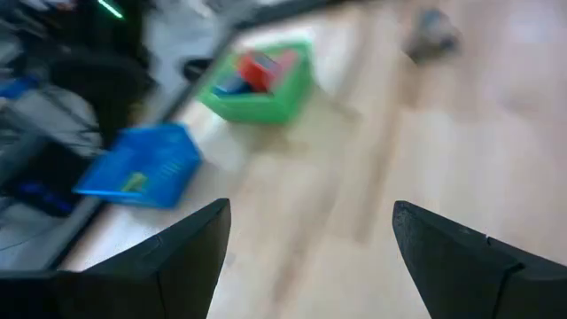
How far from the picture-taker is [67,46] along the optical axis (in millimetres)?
246

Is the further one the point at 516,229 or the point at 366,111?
the point at 366,111

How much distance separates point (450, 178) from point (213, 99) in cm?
30.4

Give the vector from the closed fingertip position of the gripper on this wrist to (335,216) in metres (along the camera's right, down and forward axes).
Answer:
(0.035, 0.031, 0.154)

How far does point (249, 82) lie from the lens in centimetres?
38.9

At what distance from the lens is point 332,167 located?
302 mm

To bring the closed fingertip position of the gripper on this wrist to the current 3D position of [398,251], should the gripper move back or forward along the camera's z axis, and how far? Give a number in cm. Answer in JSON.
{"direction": "forward", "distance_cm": 11.0}

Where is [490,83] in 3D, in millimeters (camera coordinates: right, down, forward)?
(203, -77, 281)

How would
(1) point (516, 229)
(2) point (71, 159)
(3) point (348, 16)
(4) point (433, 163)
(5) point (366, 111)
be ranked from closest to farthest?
(1) point (516, 229) < (4) point (433, 163) < (5) point (366, 111) < (3) point (348, 16) < (2) point (71, 159)

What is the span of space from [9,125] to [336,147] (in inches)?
117.01

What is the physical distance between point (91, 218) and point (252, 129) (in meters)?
0.29

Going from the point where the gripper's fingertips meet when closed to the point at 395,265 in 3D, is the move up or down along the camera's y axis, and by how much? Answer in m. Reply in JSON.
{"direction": "down", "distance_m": 0.059}

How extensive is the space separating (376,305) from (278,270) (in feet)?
0.28

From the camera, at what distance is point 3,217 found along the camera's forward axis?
8.425 feet

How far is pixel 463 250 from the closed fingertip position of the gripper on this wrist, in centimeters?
5.2

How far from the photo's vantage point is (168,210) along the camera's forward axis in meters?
0.38

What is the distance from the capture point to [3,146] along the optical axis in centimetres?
214.7

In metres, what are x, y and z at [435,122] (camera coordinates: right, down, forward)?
(0.147, -0.038, 0.280)

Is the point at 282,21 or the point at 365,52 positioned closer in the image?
the point at 365,52

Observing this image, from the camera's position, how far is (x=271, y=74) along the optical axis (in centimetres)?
37.2

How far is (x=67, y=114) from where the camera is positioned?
296.2cm

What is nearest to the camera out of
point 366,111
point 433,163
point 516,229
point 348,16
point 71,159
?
point 516,229

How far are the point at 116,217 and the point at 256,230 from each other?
0.834 ft

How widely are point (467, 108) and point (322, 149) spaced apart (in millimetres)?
148

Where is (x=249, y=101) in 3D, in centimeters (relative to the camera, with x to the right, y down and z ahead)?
(-4.4, -7.3, 35.0)

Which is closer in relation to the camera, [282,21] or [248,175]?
[248,175]

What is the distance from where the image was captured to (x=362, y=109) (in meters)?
0.34
